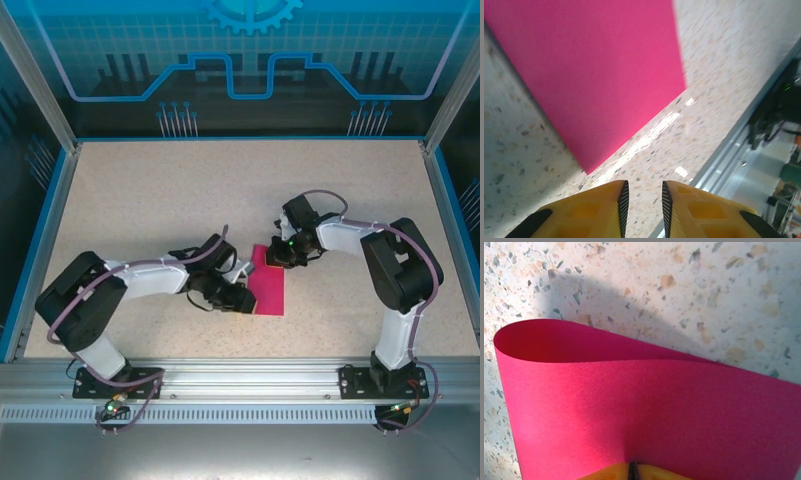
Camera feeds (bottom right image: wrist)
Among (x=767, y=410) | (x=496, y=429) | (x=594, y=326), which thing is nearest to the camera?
(x=767, y=410)

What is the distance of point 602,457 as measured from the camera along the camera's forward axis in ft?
0.30

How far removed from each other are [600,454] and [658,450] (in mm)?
23

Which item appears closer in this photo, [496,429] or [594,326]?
[594,326]

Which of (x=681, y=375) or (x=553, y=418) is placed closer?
(x=681, y=375)

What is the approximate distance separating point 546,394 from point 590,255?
0.05 meters

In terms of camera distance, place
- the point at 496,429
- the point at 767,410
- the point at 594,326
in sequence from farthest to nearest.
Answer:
1. the point at 496,429
2. the point at 594,326
3. the point at 767,410

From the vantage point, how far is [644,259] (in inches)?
2.75

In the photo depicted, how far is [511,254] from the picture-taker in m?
0.09

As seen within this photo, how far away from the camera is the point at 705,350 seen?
6.8 cm

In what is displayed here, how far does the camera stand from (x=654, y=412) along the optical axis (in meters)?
0.08

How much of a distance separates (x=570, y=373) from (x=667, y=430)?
0.04 meters

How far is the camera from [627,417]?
0.269 ft

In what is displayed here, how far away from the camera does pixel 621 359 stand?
0.08 m

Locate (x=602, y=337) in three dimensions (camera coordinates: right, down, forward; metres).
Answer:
(-0.012, -0.007, 0.081)

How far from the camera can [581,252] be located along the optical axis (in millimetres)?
79

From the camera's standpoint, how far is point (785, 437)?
0.06m

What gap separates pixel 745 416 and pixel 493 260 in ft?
0.33

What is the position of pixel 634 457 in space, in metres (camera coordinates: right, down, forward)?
(-0.003, 0.032, 0.087)

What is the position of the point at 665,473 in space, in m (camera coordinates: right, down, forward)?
(0.007, 0.033, 0.077)

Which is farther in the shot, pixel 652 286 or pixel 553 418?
pixel 553 418

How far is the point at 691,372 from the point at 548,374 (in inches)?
1.93

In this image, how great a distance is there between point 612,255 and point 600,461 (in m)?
0.07
